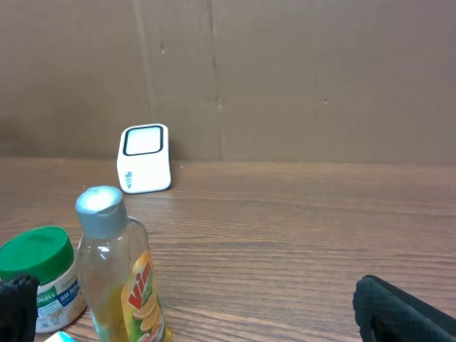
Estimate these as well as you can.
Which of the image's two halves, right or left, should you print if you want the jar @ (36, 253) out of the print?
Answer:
Right
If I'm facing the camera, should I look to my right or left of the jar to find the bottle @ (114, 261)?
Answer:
Left
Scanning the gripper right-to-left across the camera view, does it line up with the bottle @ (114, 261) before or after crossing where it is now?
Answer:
After
